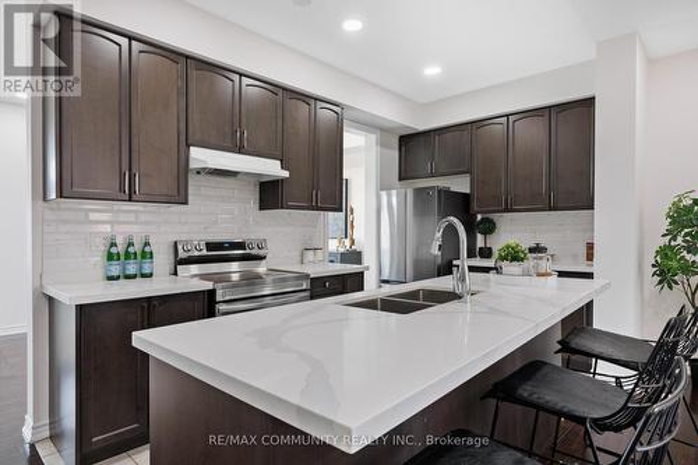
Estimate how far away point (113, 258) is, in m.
2.62
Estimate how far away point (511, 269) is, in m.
2.58
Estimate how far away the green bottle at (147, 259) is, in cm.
276.0
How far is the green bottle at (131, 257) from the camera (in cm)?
269.9
